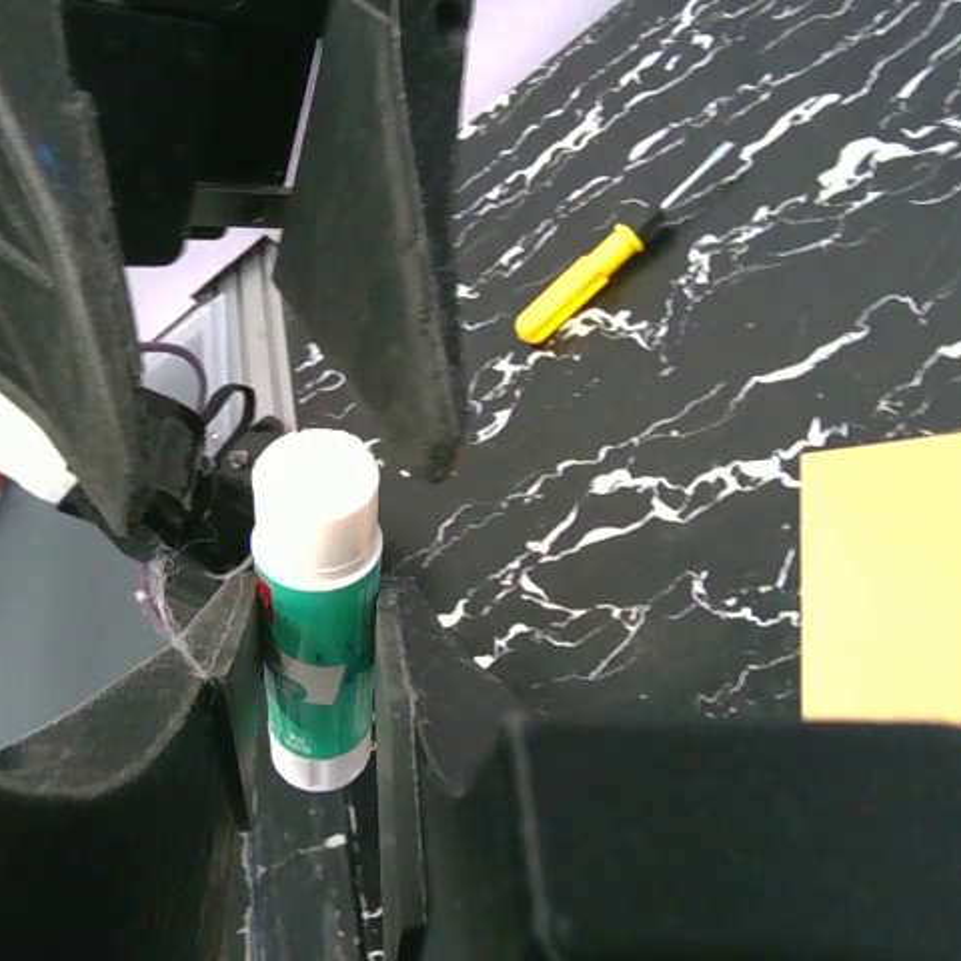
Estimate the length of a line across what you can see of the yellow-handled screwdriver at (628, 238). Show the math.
Real size: about 15.4 cm
Endpoints: (521, 337), (731, 144)
Size in the image = sqrt((731 - 521)^2 + (337 - 144)^2) = 285 px
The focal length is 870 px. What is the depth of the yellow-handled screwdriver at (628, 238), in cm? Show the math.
Distance = focal length * real size / size in the image = 870 * 15.4 / 285 = 47.0 cm
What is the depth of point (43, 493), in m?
0.484
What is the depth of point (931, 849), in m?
0.031
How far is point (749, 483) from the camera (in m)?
0.381
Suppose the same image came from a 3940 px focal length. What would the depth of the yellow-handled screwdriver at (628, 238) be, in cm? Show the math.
Distance = focal length * real size / size in the image = 3940 * 15.4 / 285 = 212.9 cm
